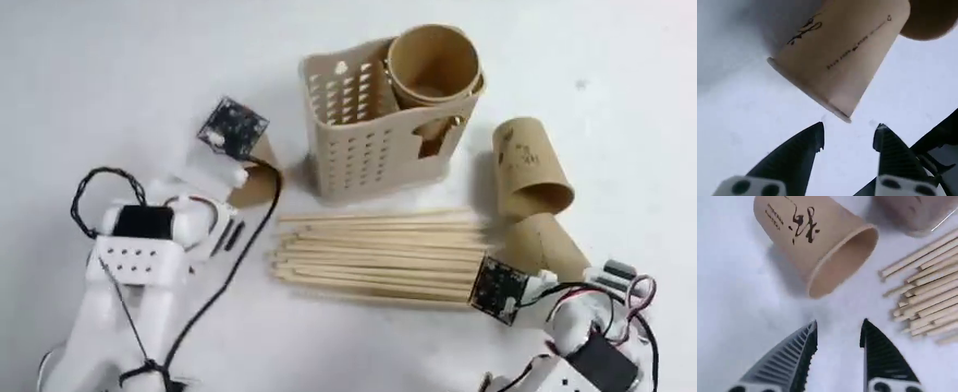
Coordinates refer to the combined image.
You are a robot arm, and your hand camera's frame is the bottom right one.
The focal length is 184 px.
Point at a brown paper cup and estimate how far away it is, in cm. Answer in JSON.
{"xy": [815, 241], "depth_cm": 11.4}
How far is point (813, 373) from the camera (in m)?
0.190
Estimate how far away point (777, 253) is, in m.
0.199
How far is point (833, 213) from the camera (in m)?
0.119
